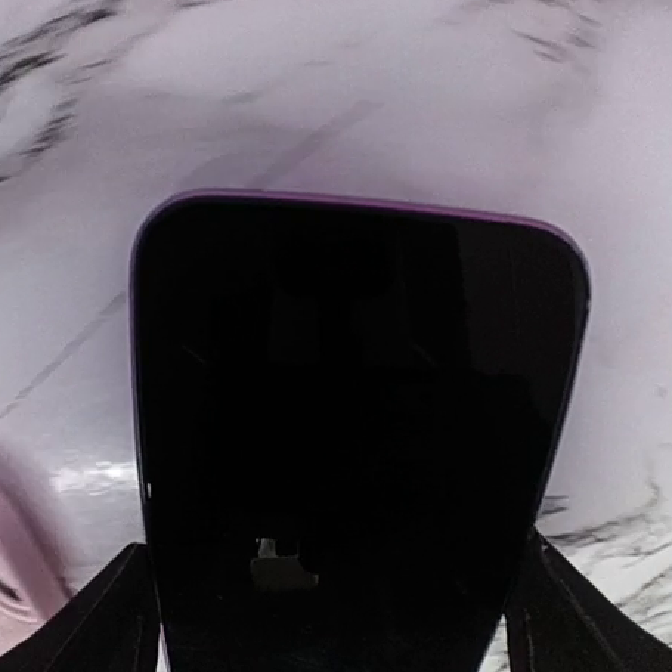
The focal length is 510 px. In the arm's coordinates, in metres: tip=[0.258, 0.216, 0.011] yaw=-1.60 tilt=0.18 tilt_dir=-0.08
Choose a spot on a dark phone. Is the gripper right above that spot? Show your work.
Dark phone: pixel (356, 368)
Going straight down, the gripper lands at: (331, 571)
Error right in the image ≈ 0.005 m
Error up in the image ≈ 0.045 m
Image right, in the arm's axes = (cos(yaw), sin(yaw)) = (cos(-1.60), sin(-1.60)) = (-0.029, -1.000)
Image up, in the arm's axes = (-sin(yaw), cos(yaw)) = (1.000, -0.029)
Move = error right * image right + error up * image up = 0.005 * (-0.029, -1.000) + 0.045 * (1.000, -0.029) = (0.045, -0.006) m
Goal = tip + move = (0.258, 0.216) + (0.045, -0.006) = (0.303, 0.210) m
Distance to move = sqrt(0.045^2 + (-0.006)^2) = 0.045 m
Lined up (within 0.02 m)? 0.045 >= 0.02, so no
